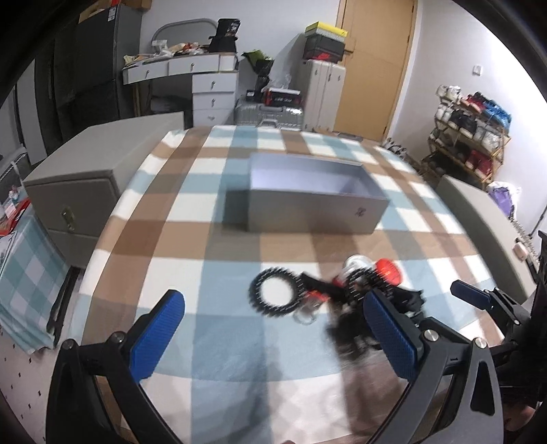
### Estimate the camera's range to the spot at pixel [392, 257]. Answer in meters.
0.259

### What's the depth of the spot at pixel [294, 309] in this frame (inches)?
7.5

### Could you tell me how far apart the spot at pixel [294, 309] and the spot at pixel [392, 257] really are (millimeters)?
166

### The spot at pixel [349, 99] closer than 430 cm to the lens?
Yep

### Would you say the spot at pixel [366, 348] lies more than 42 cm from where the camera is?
Nope

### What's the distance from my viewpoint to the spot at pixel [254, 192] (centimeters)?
21.8

